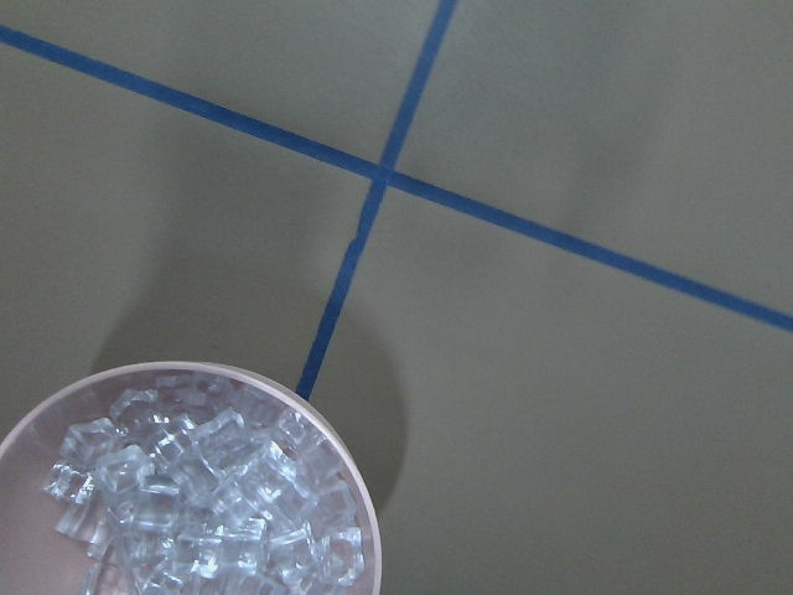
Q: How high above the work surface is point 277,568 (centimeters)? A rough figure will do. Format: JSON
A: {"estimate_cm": 6}
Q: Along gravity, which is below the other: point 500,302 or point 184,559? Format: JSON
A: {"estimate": "point 500,302"}
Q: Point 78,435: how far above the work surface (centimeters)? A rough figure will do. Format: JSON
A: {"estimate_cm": 5}
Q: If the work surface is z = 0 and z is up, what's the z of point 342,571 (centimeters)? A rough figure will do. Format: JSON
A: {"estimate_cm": 6}
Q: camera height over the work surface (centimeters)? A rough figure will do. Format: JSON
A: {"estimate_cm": 36}
